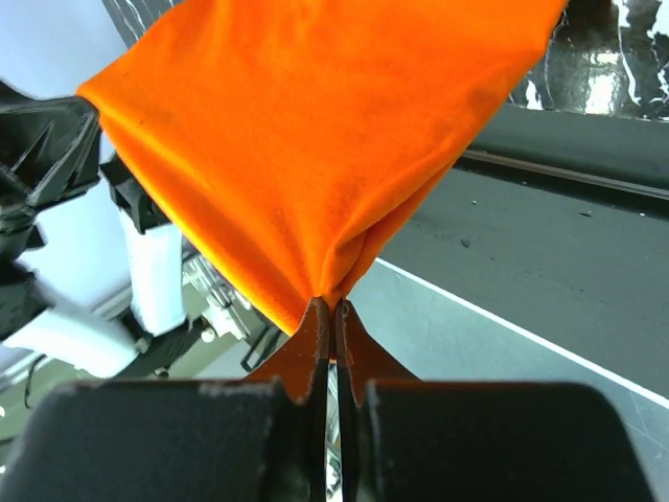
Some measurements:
**depth from camera for the spot at pixel (78, 81)
I need it in cm.**
62.3 cm

**What's the depth to the spot at pixel (379, 87), in cm?**
18.8 cm

**Assess if the spot at pixel (89, 142) is at a larger distance from the camera than the spot at pixel (275, 481). True or false?**
true

**Work out how far the spot at pixel (318, 200) is from the camera's viewpoint. I need it in cm.**
17.2 cm

**How far does the spot at pixel (84, 261) lie from the point of view of this shot, in cm?**
71.6 cm

**I'd like the distance from the camera to the spot at pixel (499, 315). I need it in cm.**
30.3 cm

**What is the true 3D distance from the spot at pixel (499, 315) to the spot at pixel (84, 261), in cm?**
70.3 cm

